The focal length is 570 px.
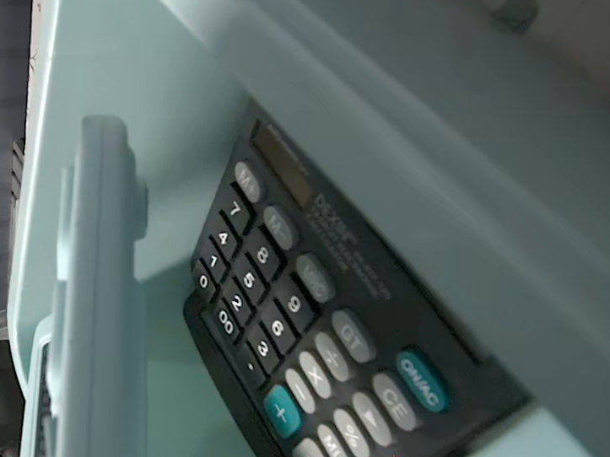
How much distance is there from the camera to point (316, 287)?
0.205 meters

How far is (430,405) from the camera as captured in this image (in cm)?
18.1

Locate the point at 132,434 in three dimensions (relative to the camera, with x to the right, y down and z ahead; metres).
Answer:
(-0.026, 0.029, 0.082)

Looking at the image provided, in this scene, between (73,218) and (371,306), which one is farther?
(371,306)

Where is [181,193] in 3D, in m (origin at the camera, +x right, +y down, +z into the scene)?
(-0.052, -0.014, 0.238)

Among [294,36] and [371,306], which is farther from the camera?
[371,306]

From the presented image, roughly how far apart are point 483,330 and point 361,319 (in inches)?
4.44

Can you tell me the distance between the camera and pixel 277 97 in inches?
3.89

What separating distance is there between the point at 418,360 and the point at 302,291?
0.047 m

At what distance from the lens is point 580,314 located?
76 millimetres

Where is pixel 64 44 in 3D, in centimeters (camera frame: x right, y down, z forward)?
(-6.9, -5.2, 15.6)

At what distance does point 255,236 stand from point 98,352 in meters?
0.143

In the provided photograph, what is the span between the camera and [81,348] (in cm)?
8.3

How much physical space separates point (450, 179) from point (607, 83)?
0.152 meters

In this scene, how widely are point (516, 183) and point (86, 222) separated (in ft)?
0.205

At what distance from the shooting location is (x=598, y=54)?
0.216m

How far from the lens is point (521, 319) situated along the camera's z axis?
8.0cm

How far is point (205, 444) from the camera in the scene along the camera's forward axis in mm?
265

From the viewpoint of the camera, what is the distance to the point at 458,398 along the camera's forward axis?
6.82 inches
